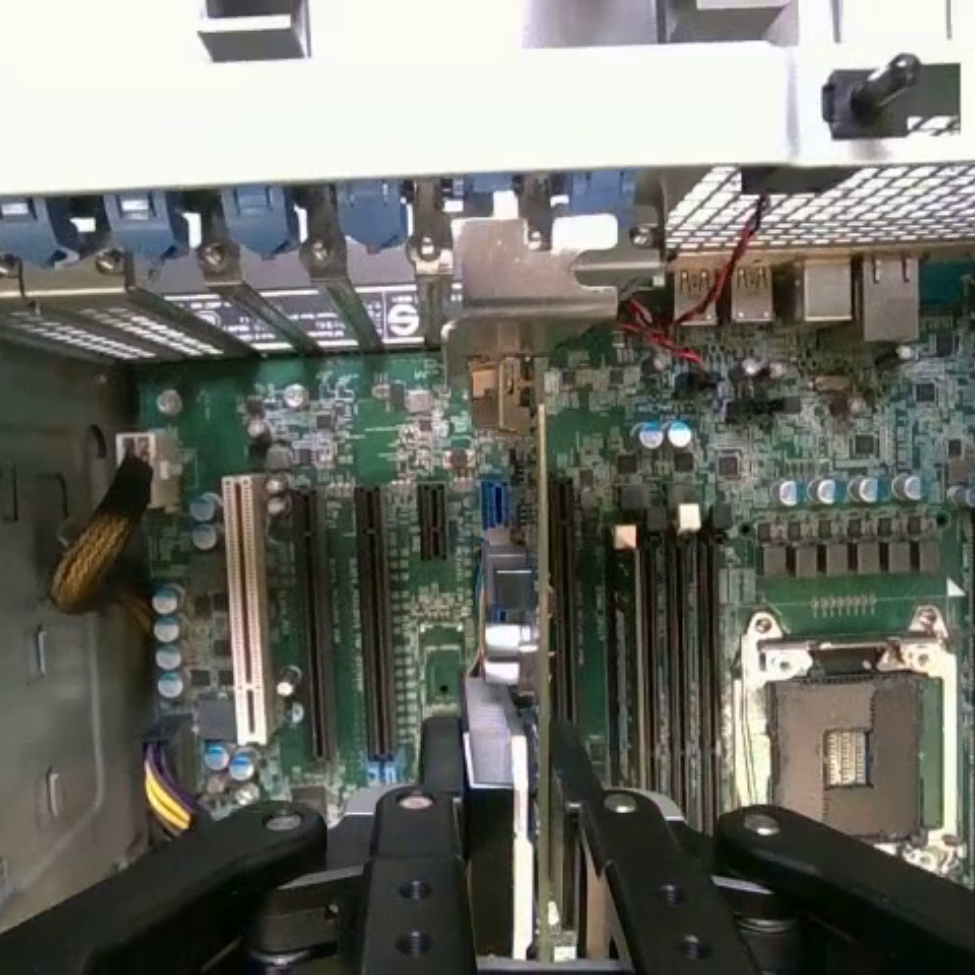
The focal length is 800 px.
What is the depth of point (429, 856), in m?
0.092
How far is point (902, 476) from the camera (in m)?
0.260
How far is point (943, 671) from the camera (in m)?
0.265
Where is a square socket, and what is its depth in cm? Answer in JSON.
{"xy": [848, 742], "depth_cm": 26.7}
